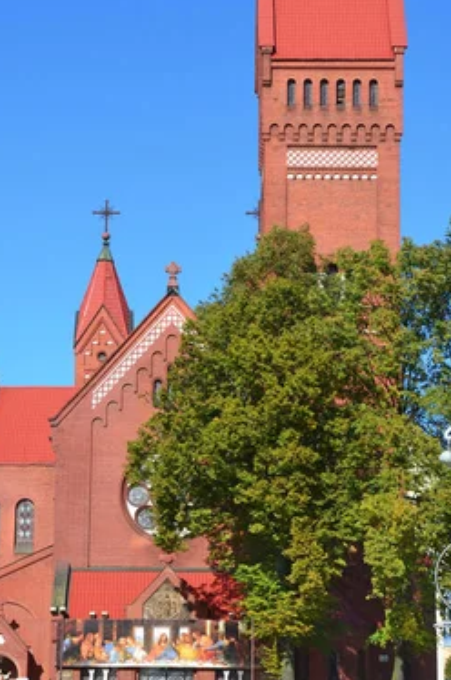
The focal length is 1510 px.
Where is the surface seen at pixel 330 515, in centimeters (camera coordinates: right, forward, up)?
(355, 5121, -595)

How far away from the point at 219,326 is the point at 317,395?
17.6ft

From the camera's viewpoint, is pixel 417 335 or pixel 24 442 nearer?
pixel 417 335

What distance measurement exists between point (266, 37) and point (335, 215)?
8868 millimetres

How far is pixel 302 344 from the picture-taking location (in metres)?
52.5

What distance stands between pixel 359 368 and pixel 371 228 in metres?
12.4

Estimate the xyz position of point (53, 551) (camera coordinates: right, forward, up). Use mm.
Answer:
(-6964, 61039, -8587)

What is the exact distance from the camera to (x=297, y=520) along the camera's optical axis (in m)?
50.4

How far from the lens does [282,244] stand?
58142 millimetres

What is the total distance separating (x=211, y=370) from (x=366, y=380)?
18.6ft

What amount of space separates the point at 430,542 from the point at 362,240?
1879 centimetres

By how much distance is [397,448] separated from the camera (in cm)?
5039

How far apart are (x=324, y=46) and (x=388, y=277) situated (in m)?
16.0

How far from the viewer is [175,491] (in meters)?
53.4

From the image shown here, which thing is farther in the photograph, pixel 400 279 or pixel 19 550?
pixel 19 550

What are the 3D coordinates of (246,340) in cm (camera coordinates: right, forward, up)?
(74, 5330, -3)

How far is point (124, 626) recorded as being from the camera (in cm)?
5768

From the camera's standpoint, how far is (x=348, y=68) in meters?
66.2

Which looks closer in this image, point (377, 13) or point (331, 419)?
point (331, 419)

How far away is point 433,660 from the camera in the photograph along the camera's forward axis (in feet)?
194

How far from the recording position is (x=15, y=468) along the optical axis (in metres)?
68.3
